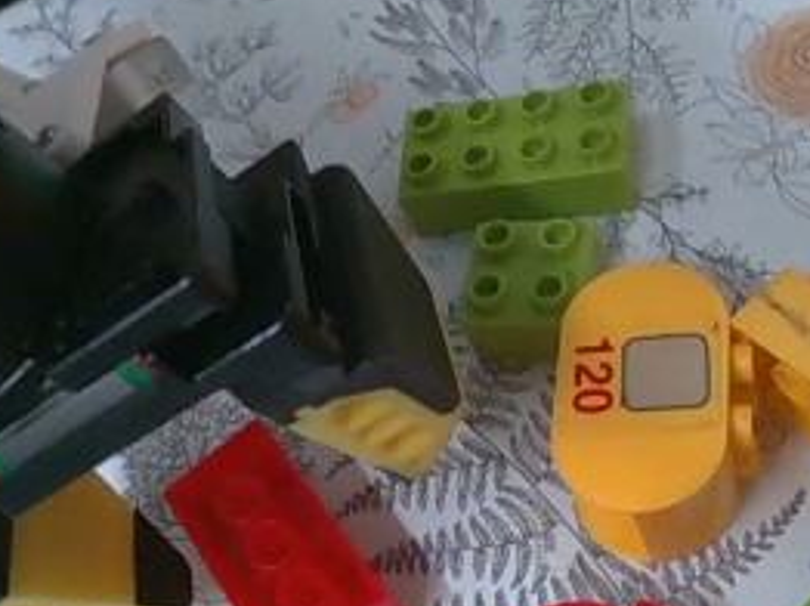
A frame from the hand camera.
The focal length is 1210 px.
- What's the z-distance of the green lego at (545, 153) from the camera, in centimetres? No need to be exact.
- 32 centimetres.
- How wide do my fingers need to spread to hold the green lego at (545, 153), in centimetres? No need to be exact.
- 4 centimetres.
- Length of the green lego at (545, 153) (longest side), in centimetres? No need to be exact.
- 6 centimetres.
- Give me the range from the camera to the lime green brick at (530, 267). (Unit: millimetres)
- 312 millimetres.
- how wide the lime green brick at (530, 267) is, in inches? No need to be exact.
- 1 inch.
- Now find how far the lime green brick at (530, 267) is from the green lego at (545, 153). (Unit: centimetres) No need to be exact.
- 3 centimetres.
